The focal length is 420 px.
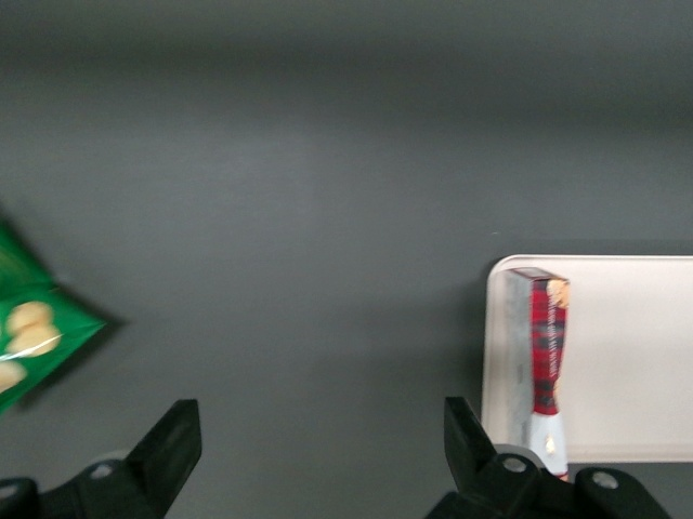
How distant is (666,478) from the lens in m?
0.543

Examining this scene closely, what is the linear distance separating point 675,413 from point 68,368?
758 mm

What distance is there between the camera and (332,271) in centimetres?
50.5

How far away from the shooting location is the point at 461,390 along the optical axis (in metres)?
0.523

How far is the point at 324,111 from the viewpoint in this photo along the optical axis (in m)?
0.486

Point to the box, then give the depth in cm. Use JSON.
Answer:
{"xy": [547, 357], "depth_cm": 41.4}

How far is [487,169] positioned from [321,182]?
0.652ft

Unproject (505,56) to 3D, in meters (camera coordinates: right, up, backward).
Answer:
(0.181, 0.243, -0.486)

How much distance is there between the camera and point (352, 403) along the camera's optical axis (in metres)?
0.522

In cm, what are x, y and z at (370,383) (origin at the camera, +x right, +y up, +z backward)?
(2.6, -14.6, -52.0)

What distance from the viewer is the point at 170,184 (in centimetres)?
48.9

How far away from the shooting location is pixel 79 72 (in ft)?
1.556

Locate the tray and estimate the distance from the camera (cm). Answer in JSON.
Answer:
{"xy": [628, 357], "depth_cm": 52.3}

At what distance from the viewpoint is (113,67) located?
1.557 feet

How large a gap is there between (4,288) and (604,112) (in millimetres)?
721

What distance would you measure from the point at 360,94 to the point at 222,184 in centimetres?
19.1
